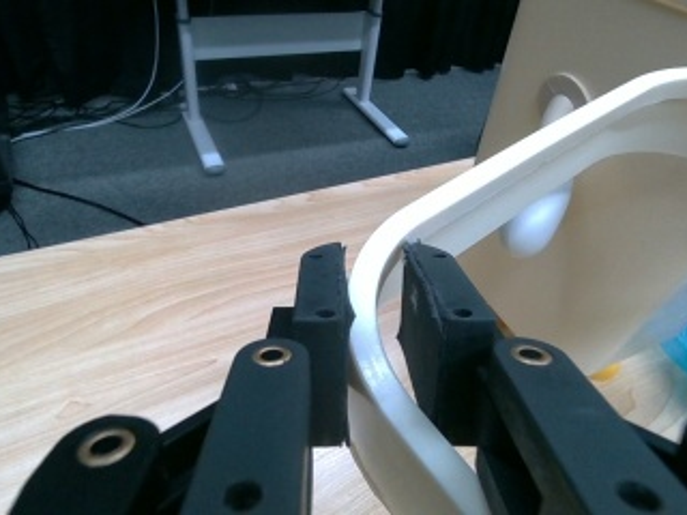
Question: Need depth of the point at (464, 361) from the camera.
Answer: 0.076 m

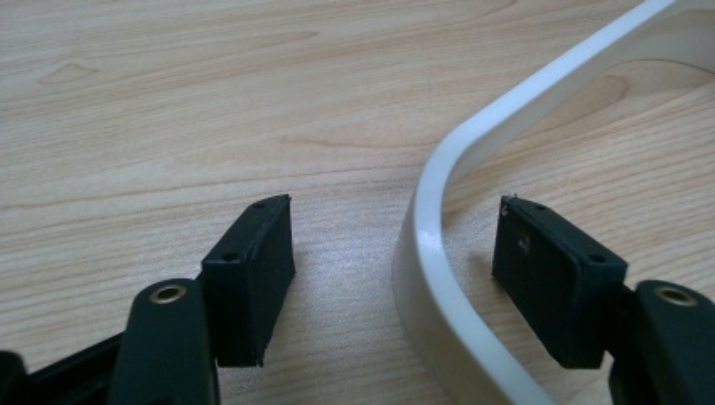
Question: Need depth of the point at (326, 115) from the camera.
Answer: 0.137 m

